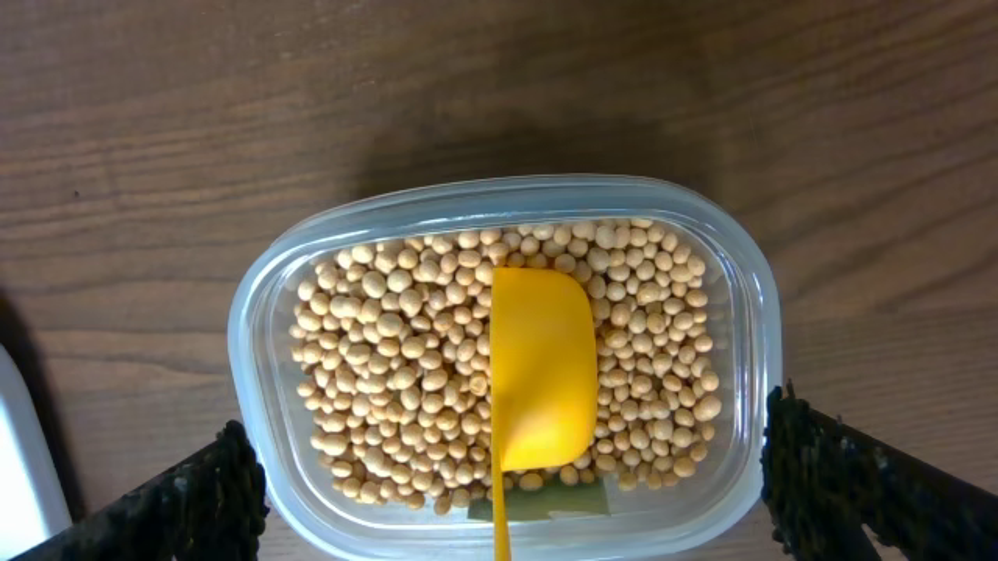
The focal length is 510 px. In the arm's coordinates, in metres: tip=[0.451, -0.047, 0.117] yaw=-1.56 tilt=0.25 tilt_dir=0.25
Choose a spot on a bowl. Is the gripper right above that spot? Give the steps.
Bowl: pixel (660, 522)
Where the gripper would land: (505, 363)
Offset right in the image ~ 0.051 m
Offset up in the image ~ -0.058 m
Image right, in the arm's axes = (cos(yaw), sin(yaw)) = (cos(-1.56), sin(-1.56)) = (0.011, -1.000)
Image up, in the arm's axes = (-sin(yaw), cos(yaw)) = (1.000, 0.011)
Move = offset right * image right + offset up * image up = 0.051 * (0.011, -1.000) + (-0.058) * (1.000, 0.011) = (-0.057, -0.052) m
Target = tip + move = (0.451, -0.047) + (-0.057, -0.052) = (0.394, -0.099) m
Length of the move = sqrt((-0.057)**2 + (-0.052)**2) = 0.077 m
Lined up (within 0.02 m)? 0.077 >= 0.02, so no
